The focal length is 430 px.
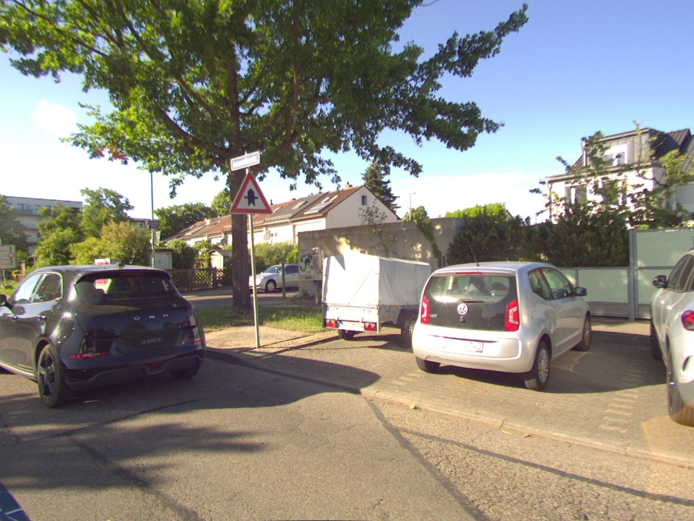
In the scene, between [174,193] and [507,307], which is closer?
[507,307]

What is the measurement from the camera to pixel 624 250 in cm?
914

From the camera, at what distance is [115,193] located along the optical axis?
212 feet

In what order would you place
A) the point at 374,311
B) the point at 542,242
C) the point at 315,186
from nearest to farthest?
1. the point at 374,311
2. the point at 542,242
3. the point at 315,186

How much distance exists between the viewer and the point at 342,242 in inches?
562

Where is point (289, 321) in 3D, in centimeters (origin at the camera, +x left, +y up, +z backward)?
(130, -133, -960)

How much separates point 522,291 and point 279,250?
23016 mm

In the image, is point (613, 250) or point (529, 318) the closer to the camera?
point (529, 318)

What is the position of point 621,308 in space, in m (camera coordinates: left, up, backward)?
(-5.64, -0.97, -9.29)

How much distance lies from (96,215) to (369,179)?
43.6m

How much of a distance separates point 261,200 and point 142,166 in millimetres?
3795

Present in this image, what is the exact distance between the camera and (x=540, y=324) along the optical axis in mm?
5038

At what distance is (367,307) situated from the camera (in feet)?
23.2

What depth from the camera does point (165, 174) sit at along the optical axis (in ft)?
39.3

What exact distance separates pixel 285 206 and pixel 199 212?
3028 centimetres

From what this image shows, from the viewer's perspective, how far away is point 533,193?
58.9 feet

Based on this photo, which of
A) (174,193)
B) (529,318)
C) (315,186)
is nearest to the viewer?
(529,318)

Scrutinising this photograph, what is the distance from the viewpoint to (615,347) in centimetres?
727

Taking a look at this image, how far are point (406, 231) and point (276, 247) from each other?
15.8m

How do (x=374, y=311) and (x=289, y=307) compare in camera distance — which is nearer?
(x=374, y=311)

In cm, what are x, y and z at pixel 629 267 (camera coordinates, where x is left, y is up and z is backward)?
(-580, -13, -928)

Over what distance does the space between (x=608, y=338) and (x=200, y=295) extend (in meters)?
6.87

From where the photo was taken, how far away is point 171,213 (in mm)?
71621
